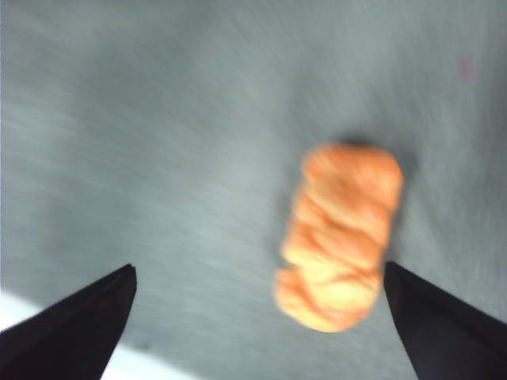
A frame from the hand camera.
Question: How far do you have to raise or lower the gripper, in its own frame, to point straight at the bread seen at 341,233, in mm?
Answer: down by 28

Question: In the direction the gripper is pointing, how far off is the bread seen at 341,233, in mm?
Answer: 82

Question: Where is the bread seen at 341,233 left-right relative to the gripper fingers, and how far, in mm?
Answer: right by 47

